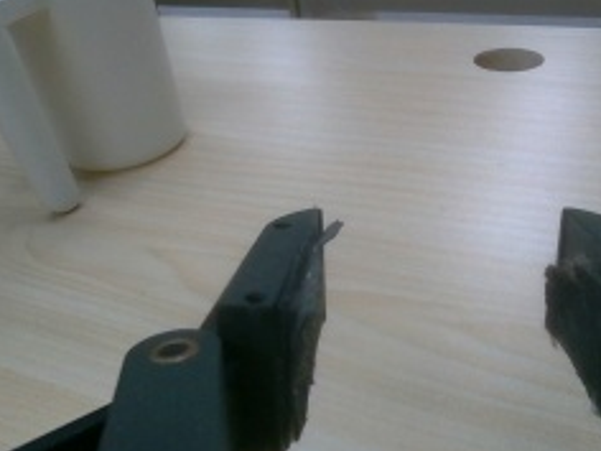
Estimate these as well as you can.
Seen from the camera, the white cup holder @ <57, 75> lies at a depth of twenty-eight centimetres.
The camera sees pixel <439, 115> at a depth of thirty-two centimetres.
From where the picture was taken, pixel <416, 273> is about twenty-one centimetres away.
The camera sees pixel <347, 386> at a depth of eighteen centimetres.
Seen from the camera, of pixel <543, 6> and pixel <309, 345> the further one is pixel <543, 6>.
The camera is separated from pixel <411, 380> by seventeen centimetres.
